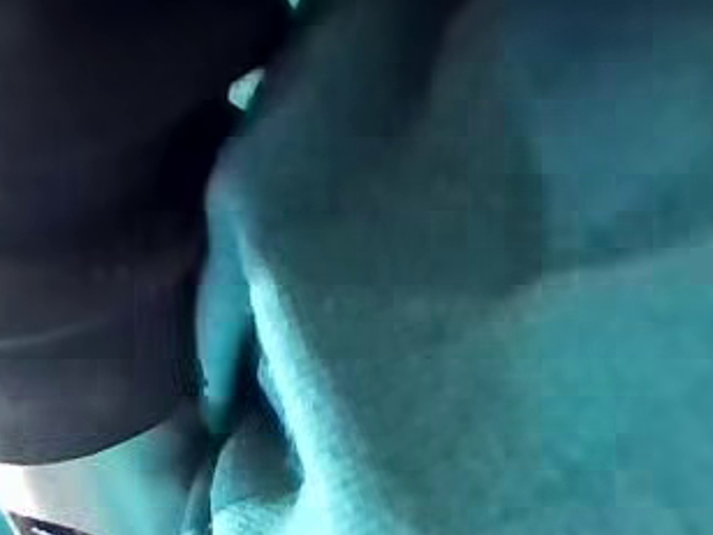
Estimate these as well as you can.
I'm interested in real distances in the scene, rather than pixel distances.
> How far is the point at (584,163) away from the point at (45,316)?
0.049 meters
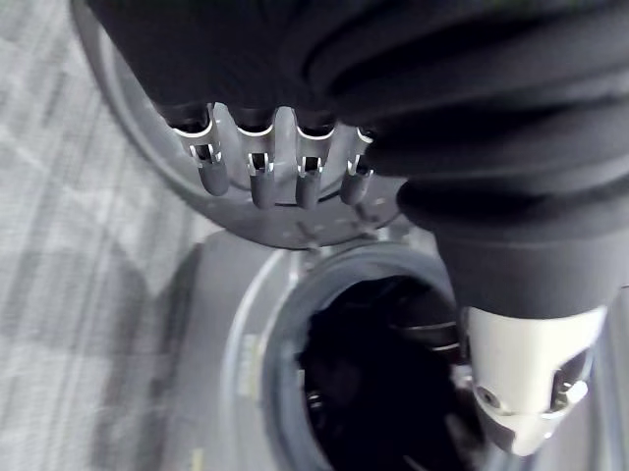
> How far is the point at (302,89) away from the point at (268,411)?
0.466 meters
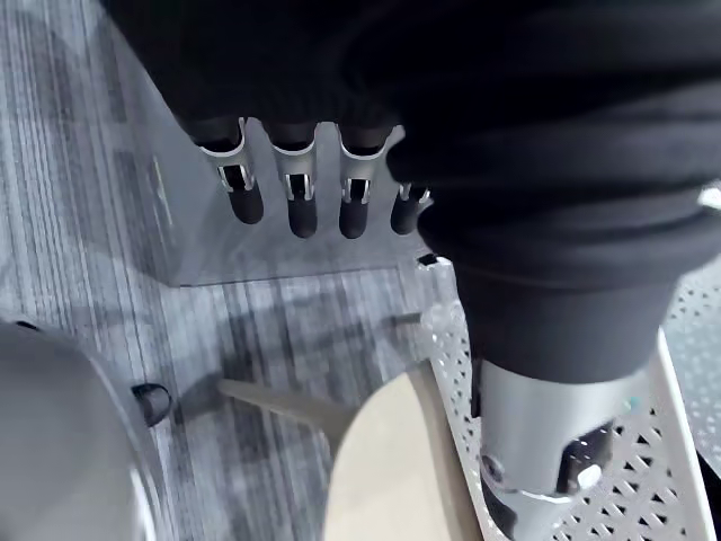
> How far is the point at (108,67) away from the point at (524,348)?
0.771 meters
